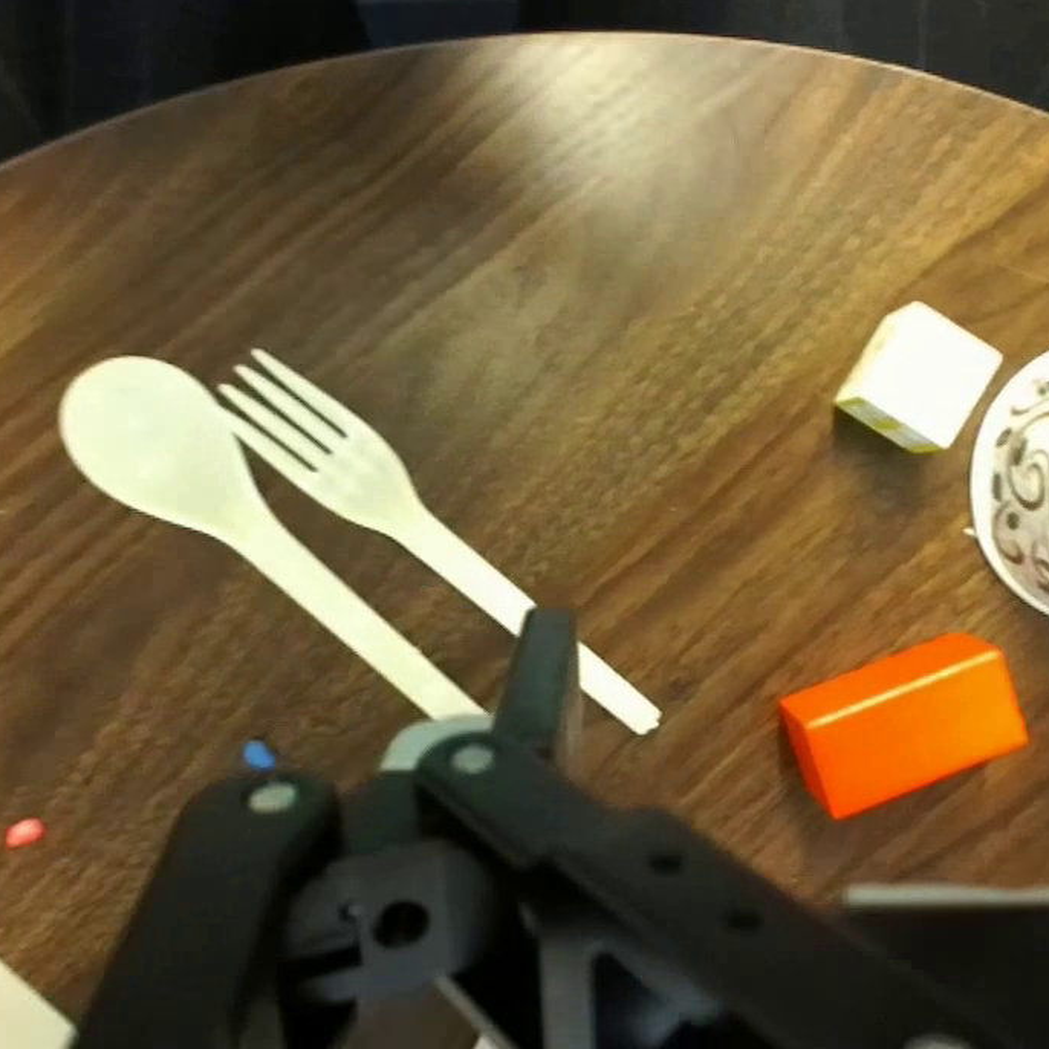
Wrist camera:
If y counts upward from the bottom of the image, does max(y of the pale cube at (921, 376), y of the flat-lying orange block at (902, 725)) equal the y of the pale cube at (921, 376)?
1) yes 2) no
Answer: 1
One statement says the flat-lying orange block at (902, 725) is right of the image centre; another says it is left. Which should be rejected, the first or the second?
1) the second 2) the first
Answer: 1
Which vertical line of a 3x3 composition grid lies closer to the flat-lying orange block at (902, 725): right or left?
1) left 2) right
Answer: 2
